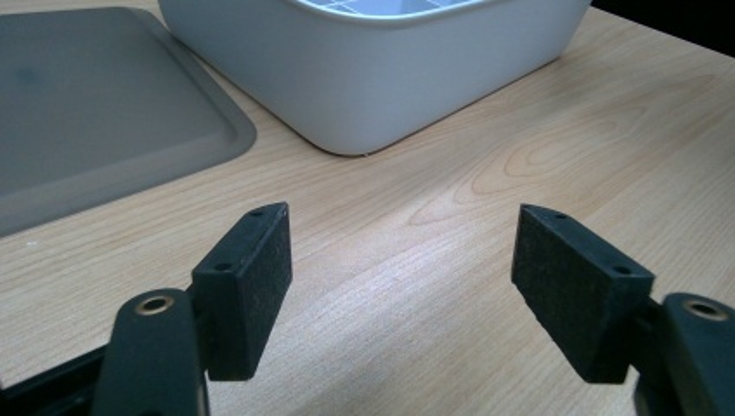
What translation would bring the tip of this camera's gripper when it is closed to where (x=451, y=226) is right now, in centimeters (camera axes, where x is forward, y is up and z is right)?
(6.9, -0.2, 3.1)

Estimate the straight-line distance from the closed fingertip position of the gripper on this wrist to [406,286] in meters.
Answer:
0.050

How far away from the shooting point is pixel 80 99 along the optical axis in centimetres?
21.5

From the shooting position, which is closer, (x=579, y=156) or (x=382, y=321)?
(x=382, y=321)

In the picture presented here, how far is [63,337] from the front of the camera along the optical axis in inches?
4.93

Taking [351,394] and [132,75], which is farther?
[132,75]

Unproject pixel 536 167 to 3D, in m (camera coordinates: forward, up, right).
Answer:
(0.225, 0.024, 0.103)

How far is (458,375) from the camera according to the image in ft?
0.430

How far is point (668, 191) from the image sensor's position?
0.223 m

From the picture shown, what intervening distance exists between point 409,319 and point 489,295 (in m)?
0.037

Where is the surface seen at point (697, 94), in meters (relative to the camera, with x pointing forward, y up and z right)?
(0.330, 0.100, 0.294)

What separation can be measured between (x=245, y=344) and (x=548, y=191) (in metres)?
0.191

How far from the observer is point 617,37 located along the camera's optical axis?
41.8 centimetres

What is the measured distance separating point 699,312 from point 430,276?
10.4 centimetres

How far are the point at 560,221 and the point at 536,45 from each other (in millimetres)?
255

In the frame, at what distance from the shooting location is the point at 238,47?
21.5 cm

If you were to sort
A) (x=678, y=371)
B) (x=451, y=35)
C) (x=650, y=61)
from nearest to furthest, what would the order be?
1. (x=678, y=371)
2. (x=451, y=35)
3. (x=650, y=61)

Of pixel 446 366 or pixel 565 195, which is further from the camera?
pixel 565 195

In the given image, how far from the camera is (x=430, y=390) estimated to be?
0.415 feet

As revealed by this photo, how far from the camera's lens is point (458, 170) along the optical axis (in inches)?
8.39

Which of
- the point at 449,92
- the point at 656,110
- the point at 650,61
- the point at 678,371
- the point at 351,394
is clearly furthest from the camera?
the point at 650,61

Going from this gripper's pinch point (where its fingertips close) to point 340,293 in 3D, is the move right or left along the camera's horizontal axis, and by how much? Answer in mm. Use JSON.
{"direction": "left", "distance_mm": 21}

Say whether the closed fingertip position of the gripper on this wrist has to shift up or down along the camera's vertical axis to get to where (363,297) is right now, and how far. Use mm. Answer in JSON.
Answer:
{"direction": "down", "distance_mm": 29}

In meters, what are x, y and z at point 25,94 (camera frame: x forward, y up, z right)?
(0.212, 0.064, -0.194)

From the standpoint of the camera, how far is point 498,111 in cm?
26.7

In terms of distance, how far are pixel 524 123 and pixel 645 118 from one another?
0.357 ft

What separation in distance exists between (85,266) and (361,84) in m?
0.137
